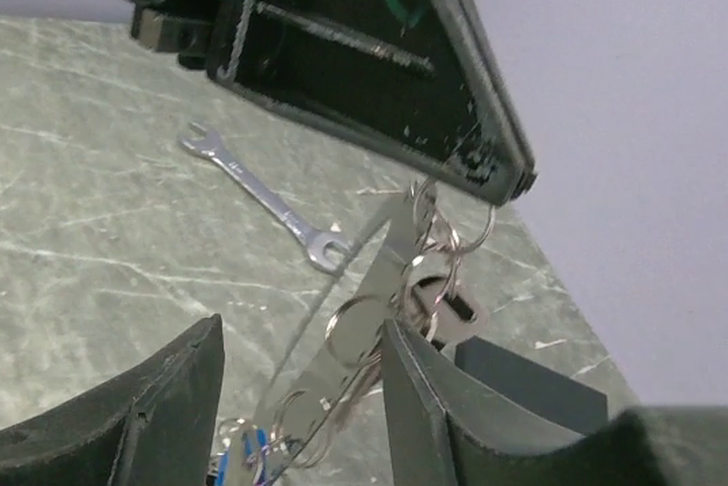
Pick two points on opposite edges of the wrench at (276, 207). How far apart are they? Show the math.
True size ~ 19.0 cm
Edge pixels: (190, 135), (327, 250)
Apparent size = sqrt((327 - 190)**2 + (250 - 135)**2) = 179 px
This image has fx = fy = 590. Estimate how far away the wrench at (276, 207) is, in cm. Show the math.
Distance = focal length * true size / apparent size = 590 * 19.0 / 179 = 62.6 cm
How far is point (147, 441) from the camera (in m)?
0.086
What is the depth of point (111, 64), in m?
0.647
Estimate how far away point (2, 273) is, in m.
0.464
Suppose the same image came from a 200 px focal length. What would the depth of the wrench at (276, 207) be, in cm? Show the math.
Distance = focal length * true size / apparent size = 200 * 19.0 / 179 = 21.2 cm
